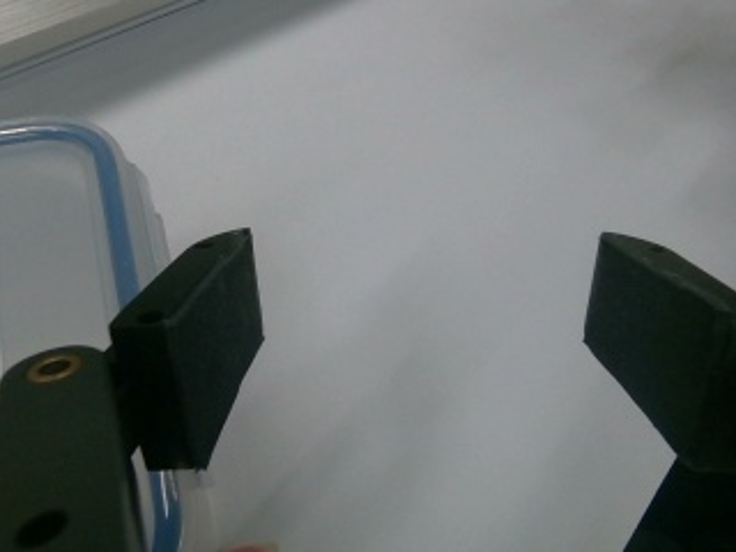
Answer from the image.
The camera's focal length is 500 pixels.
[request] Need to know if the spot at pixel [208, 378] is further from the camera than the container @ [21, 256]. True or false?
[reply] false
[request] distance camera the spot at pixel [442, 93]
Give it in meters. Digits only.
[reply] 0.260
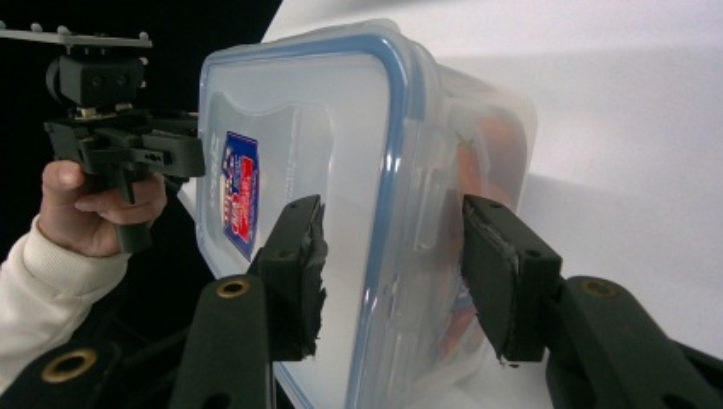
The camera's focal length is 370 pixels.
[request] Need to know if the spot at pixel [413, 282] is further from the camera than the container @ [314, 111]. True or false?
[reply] false
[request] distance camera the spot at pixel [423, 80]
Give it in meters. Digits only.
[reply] 0.085
